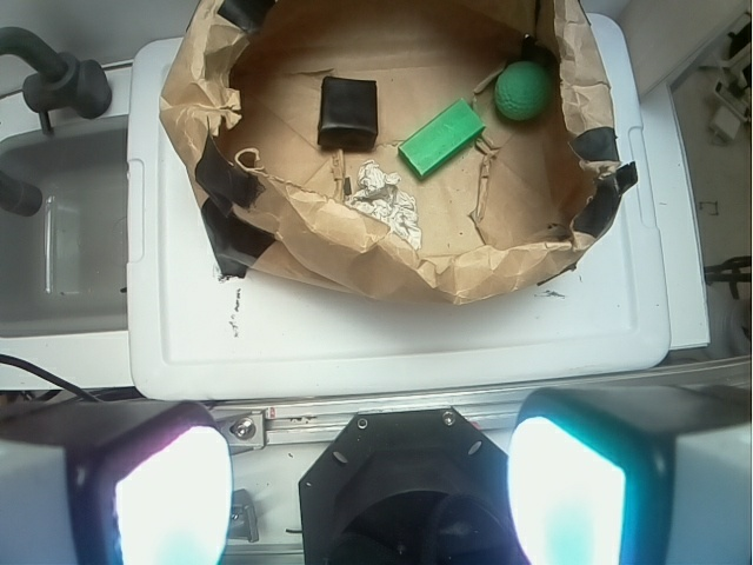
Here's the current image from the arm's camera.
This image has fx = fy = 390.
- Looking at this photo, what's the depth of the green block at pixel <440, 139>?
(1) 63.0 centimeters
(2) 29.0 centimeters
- (2)
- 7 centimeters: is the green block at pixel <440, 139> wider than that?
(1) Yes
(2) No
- (2)
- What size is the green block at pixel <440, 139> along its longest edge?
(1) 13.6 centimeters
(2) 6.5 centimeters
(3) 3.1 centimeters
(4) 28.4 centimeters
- (2)
